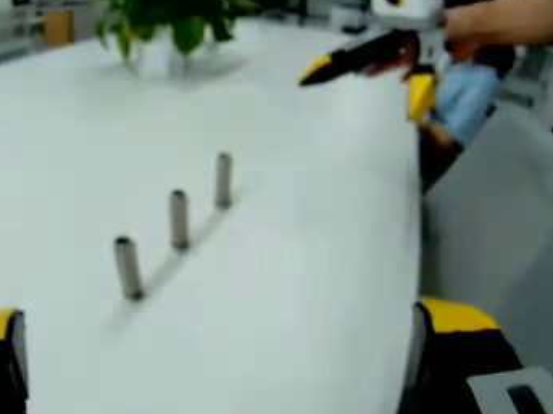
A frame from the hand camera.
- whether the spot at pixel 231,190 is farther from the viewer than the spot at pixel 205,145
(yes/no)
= No
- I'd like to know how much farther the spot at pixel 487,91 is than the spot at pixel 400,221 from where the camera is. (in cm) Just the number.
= 52.8
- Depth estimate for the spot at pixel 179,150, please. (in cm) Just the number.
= 43.1
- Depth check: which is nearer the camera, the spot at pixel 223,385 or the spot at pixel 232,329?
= spot at pixel 223,385
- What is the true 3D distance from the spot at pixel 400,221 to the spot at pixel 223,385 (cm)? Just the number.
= 25.1
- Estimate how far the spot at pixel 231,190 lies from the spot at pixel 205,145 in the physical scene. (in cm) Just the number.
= 11.3
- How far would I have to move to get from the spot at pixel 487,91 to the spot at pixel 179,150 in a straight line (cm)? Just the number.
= 96.0
